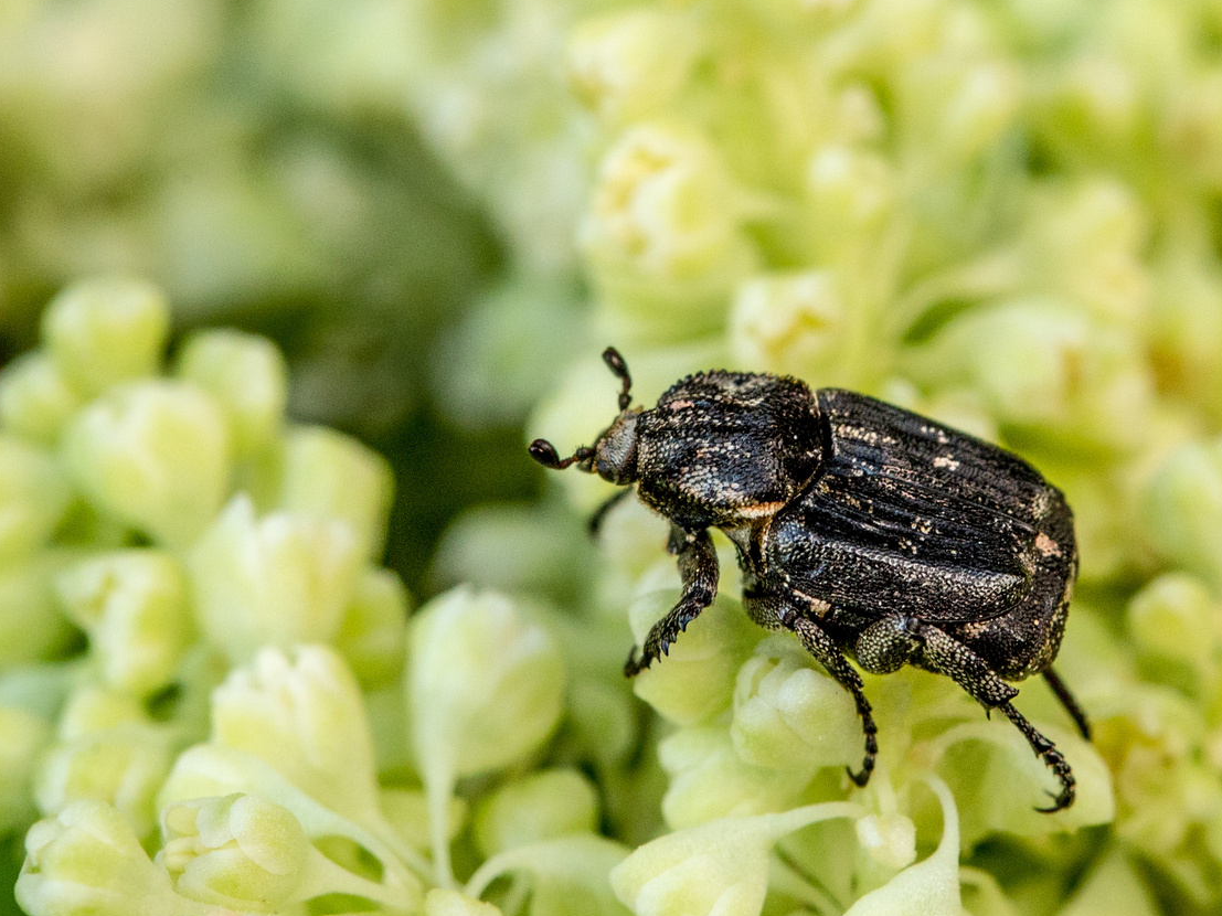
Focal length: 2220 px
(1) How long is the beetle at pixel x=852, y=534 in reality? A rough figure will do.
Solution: 0.01 meters
